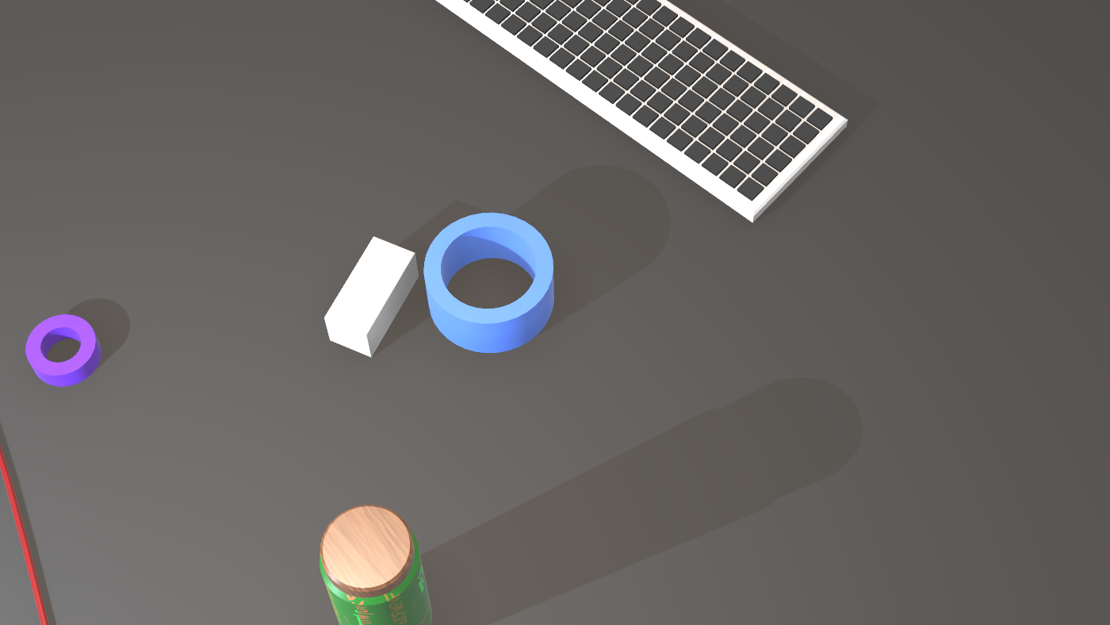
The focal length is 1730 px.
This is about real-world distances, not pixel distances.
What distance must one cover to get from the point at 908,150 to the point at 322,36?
1.724 feet

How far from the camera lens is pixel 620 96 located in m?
1.49

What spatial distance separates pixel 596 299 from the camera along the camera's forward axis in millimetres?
1412

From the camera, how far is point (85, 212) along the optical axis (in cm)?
146.0

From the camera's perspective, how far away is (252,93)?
1519 mm

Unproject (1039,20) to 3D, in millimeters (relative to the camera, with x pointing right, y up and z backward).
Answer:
(433, 261, -1549)

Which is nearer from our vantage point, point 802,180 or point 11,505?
point 11,505

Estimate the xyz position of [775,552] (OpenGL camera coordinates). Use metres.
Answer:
(0.165, -0.180, -1.301)

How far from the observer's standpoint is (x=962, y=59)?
5.016ft

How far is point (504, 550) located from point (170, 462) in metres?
0.27

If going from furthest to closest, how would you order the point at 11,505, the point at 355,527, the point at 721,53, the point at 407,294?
the point at 721,53 → the point at 407,294 → the point at 11,505 → the point at 355,527

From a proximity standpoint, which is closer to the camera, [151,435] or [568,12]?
[151,435]

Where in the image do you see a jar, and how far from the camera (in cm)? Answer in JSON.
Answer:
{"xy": [374, 569], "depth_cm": 114.6}

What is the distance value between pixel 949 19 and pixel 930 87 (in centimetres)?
8.0

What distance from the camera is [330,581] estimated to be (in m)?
1.16

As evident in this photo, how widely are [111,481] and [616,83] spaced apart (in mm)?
540

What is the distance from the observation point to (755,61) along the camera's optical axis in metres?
1.51

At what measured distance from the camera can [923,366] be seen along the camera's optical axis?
4.519ft
